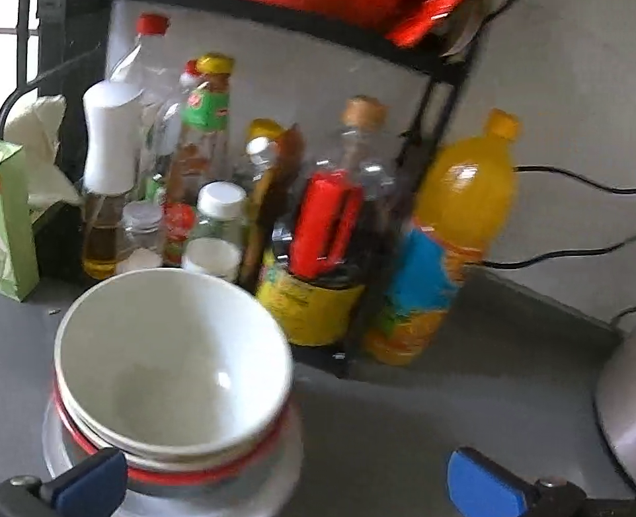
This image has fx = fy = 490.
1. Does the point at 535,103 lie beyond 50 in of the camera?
no
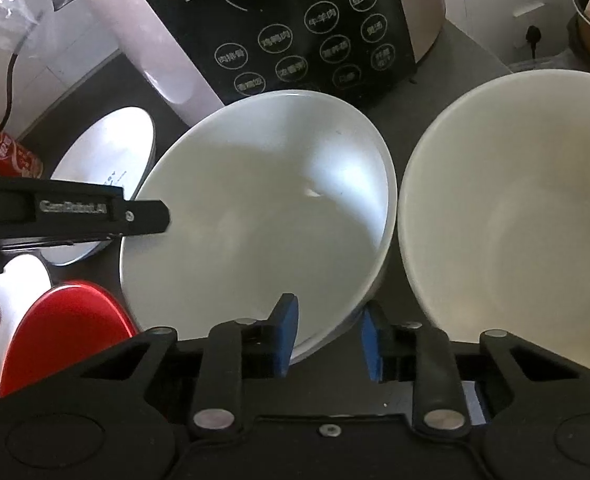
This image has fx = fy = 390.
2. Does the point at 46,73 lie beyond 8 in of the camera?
yes
